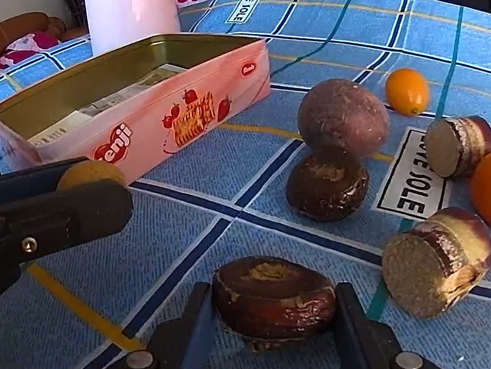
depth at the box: 8.8 inches
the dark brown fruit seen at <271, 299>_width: 1.5 inches
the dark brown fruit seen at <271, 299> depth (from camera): 3.9 inches
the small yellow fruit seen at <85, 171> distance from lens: 4.5 inches
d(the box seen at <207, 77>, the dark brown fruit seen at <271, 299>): 6.7 inches
